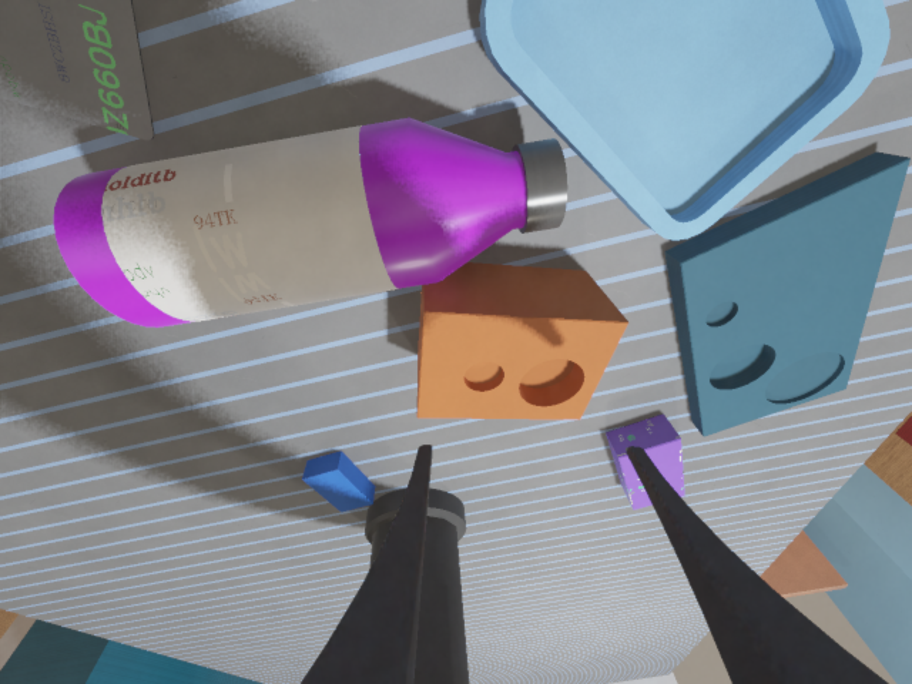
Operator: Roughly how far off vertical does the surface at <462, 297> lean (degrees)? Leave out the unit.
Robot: 0
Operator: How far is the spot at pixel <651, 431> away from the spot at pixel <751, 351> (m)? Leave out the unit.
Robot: 0.081
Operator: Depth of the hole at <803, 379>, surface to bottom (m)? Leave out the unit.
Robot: 0.003
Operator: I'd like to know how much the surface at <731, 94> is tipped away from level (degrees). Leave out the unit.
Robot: 0
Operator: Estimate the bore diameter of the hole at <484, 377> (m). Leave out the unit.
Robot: 0.018
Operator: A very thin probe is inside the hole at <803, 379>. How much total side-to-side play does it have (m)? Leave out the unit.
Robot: 0.047
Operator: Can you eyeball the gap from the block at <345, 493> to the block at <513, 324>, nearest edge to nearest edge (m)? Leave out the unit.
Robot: 0.107
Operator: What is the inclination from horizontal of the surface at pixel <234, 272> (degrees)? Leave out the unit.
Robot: 4
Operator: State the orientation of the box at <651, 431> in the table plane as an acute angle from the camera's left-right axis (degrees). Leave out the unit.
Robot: 65
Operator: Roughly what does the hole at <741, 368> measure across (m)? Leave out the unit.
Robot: 0.038
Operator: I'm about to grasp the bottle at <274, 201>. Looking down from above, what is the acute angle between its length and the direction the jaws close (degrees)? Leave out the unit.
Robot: 8
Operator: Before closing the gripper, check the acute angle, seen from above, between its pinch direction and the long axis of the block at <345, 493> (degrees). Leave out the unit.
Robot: 71
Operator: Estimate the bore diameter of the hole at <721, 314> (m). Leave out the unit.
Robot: 0.017
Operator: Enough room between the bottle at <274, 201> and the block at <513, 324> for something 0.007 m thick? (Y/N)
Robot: N
